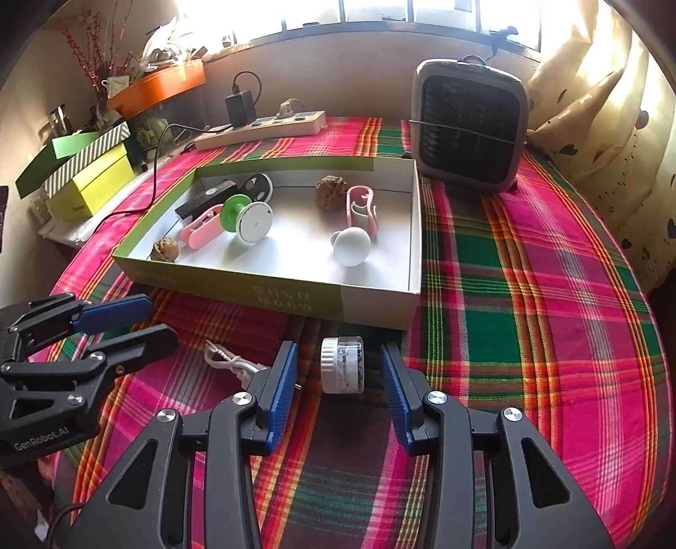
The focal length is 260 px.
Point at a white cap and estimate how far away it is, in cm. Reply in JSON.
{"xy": [329, 366], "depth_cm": 10.6}
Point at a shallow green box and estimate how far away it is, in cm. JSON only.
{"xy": [271, 292], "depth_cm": 13.8}
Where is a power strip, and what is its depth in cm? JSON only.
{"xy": [262, 127], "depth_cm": 37.1}
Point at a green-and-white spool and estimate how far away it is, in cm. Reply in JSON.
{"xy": [247, 220], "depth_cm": 18.0}
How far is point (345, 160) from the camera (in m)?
0.214
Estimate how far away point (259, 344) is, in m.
0.144
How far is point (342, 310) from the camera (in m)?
0.136
